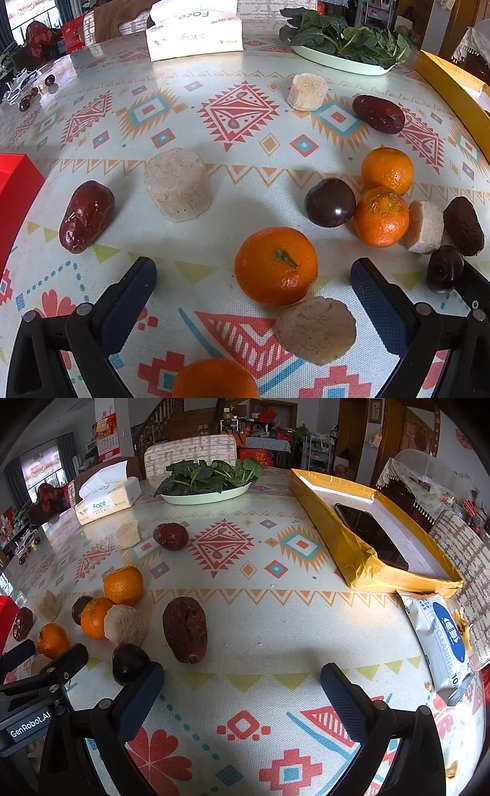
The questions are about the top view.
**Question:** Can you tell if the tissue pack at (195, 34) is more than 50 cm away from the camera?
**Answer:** No

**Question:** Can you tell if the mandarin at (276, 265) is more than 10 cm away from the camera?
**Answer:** No

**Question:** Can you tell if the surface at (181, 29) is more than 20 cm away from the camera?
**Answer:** Yes

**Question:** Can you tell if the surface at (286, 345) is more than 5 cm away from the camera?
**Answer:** Yes

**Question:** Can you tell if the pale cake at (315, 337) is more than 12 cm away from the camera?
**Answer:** No

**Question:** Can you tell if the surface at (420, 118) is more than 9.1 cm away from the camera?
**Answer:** Yes

